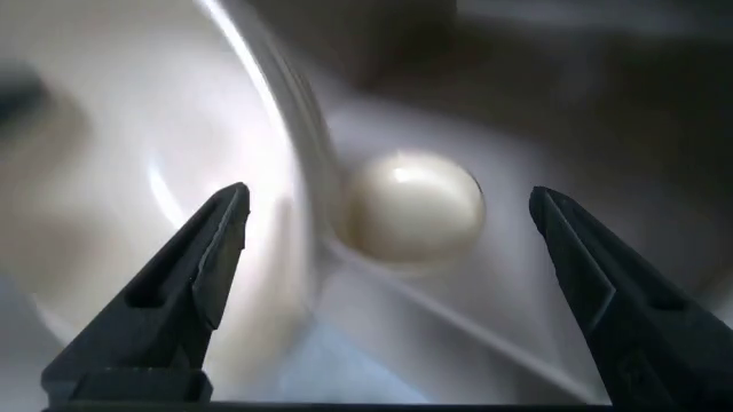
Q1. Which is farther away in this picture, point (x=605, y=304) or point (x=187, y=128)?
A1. Point (x=187, y=128).

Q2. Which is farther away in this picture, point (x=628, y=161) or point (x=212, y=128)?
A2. Point (x=628, y=161).

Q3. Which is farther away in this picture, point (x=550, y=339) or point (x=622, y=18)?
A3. Point (x=622, y=18).

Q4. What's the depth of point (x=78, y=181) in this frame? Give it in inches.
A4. Around 5.9 inches.

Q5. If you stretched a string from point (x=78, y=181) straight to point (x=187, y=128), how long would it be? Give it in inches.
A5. Around 1.9 inches.

